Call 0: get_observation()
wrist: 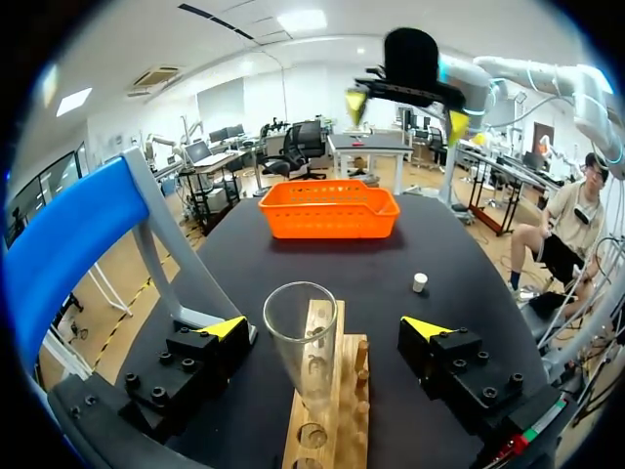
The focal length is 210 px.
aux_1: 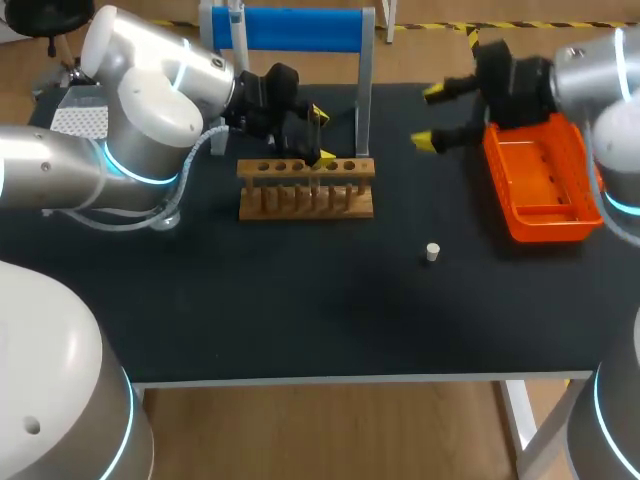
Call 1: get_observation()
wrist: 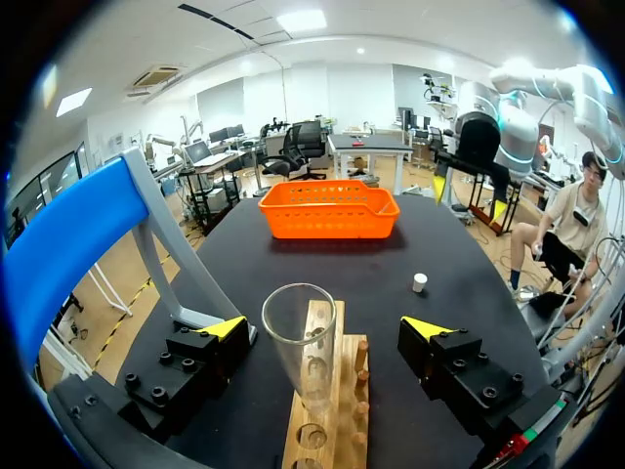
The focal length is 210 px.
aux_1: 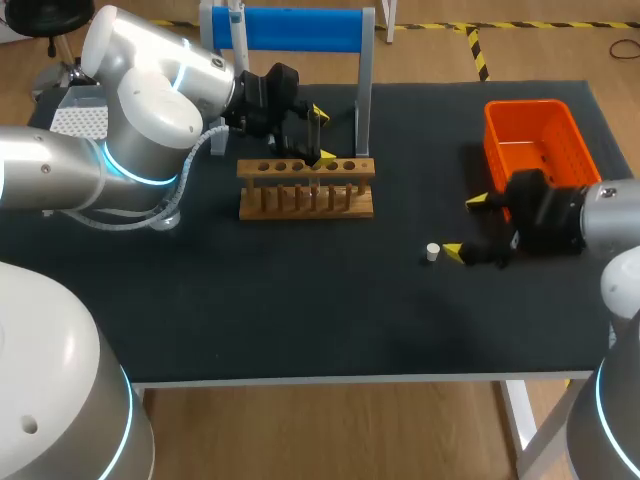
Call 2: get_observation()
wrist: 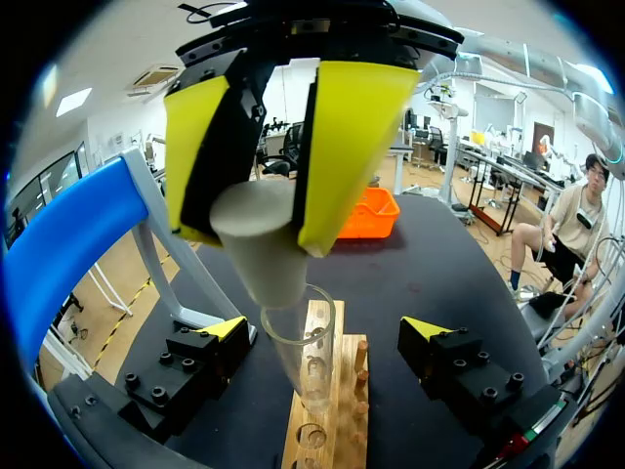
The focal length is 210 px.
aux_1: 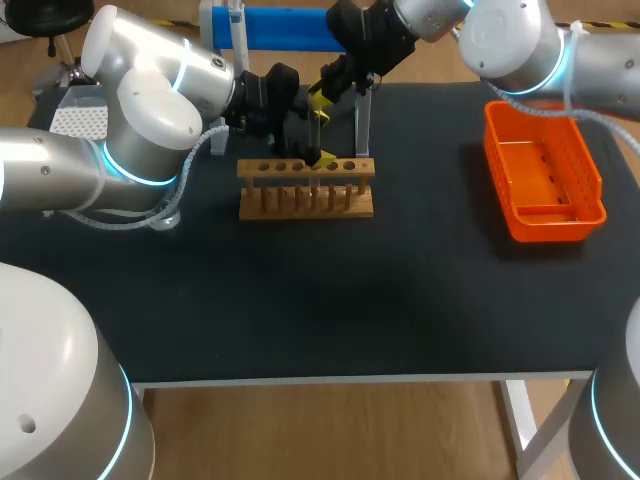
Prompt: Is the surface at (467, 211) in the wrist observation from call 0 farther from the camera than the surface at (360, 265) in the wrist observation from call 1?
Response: yes

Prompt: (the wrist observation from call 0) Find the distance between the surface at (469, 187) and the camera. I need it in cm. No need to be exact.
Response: around 294 cm

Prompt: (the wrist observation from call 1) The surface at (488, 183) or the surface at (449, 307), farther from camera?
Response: the surface at (488, 183)

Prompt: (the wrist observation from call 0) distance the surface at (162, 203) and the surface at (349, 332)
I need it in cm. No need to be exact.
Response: around 27 cm

